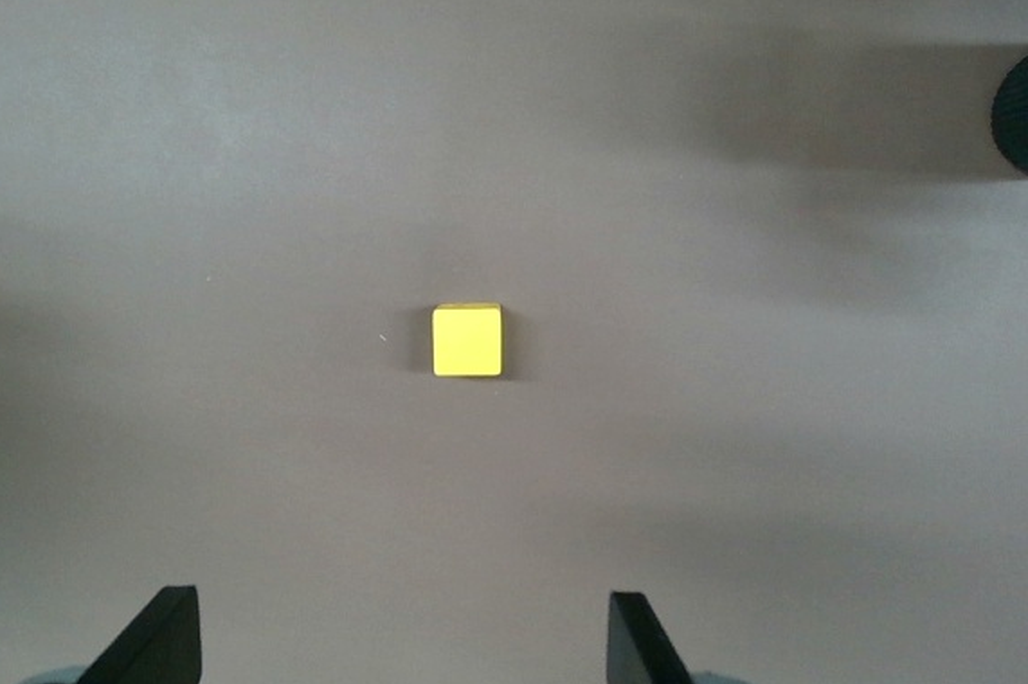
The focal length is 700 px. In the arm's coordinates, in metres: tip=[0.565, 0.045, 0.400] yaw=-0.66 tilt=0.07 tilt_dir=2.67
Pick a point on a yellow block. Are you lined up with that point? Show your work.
Yellow block: at (467, 339)
Going straight down, the gripper lands at: (470, 374)
Error right in the picture ≈ -0.002 m
Error up in the picture ≈ 0.026 m
Picture right, in the arm's axes = (cos(yaw), sin(yaw)) = (cos(-0.66), sin(-0.66)) = (0.790, -0.613)
Picture up, in the arm's axes = (-sin(yaw), cos(yaw)) = (0.613, 0.790)
Move = error right · picture right + error up · picture up = -0.002 · (0.790, -0.613) + 0.026 · (0.613, 0.790) = (0.014, 0.022) m
Goal = tip + move = (0.565, 0.045) + (0.014, 0.022) = (0.579, 0.067) m
Distance to move = √(0.014² + 0.022²) = 0.026 m
Lined up (within 0.02 m)? 0.026 ≥ 0.02, so no
